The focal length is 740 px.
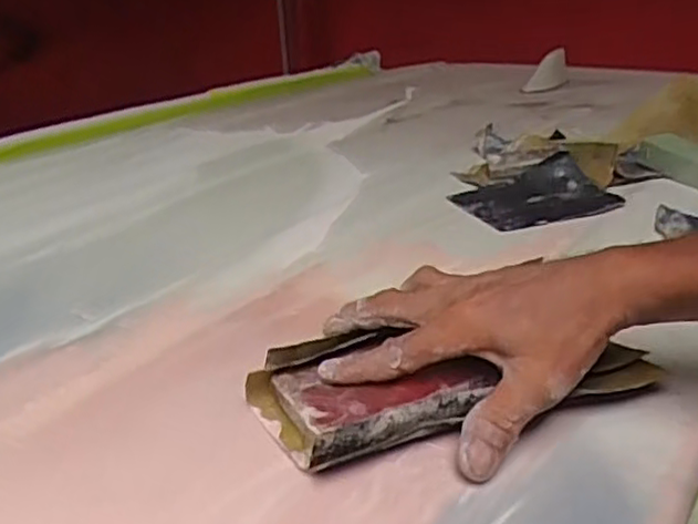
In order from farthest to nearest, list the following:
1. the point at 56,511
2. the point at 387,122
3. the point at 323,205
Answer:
the point at 387,122
the point at 323,205
the point at 56,511

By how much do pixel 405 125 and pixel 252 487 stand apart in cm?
80.5

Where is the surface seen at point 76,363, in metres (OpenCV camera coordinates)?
(-0.178, 0.067, 0.490)

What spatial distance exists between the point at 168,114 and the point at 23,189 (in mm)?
392

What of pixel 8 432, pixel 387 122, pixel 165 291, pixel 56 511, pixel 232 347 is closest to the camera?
pixel 56 511

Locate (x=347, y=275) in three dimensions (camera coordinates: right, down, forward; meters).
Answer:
(-0.001, 0.011, 0.612)

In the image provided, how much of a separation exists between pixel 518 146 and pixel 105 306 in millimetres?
497

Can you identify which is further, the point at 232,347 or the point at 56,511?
the point at 232,347

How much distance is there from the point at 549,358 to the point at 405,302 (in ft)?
0.31

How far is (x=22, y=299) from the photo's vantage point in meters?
0.58

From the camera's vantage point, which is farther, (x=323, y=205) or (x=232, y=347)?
(x=323, y=205)

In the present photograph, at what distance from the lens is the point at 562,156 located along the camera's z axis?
0.78 metres

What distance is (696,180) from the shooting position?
29.74 inches

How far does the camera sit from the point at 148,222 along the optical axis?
28.85 inches

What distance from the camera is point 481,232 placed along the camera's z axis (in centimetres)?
68.4

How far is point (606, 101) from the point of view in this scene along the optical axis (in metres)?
1.23

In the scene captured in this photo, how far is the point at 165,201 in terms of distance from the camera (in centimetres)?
79.8

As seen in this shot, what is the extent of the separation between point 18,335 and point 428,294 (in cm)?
30.2

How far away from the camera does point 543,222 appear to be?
2.263ft

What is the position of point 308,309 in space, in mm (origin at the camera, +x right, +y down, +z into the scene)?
(-31, 36, 562)

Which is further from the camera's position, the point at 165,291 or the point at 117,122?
the point at 117,122

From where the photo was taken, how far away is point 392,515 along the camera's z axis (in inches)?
13.98

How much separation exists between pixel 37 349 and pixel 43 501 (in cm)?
15.9
